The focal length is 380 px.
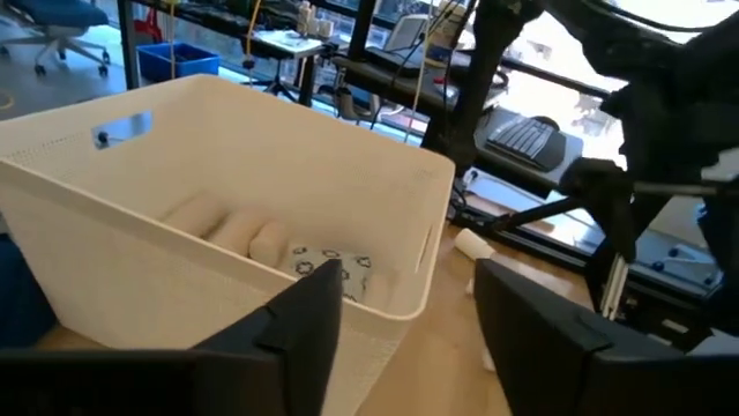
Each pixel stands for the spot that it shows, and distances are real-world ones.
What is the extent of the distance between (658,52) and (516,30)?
9.78 inches

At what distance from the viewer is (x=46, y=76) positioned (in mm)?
2794

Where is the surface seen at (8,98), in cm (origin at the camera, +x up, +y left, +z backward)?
(73.5, 237.2, -241.3)

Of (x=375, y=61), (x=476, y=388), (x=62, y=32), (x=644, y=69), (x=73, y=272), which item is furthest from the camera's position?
(x=62, y=32)

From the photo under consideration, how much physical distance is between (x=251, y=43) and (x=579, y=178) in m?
1.974

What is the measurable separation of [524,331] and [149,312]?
13.61 inches

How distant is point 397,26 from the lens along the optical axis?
7.333 feet

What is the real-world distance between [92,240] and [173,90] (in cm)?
25.9

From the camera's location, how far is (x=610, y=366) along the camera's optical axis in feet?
0.169

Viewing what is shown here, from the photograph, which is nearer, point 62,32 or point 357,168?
point 357,168

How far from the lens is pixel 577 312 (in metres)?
0.071

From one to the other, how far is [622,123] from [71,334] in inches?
24.99

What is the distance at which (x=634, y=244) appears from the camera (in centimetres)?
35.3

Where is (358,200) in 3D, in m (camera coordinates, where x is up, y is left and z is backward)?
(0.016, 0.021, -0.538)

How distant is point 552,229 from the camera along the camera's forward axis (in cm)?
87.7

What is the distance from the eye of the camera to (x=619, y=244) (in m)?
0.355

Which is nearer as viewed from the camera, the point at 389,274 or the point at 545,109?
the point at 389,274

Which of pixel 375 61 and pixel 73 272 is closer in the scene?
pixel 73 272

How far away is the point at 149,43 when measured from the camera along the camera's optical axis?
3340 mm

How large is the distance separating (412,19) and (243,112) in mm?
2125

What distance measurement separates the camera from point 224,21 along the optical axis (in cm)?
195.8

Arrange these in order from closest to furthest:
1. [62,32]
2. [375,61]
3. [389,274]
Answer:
[389,274] → [375,61] → [62,32]

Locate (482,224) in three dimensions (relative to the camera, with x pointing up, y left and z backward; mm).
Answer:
(-27, -227, -779)
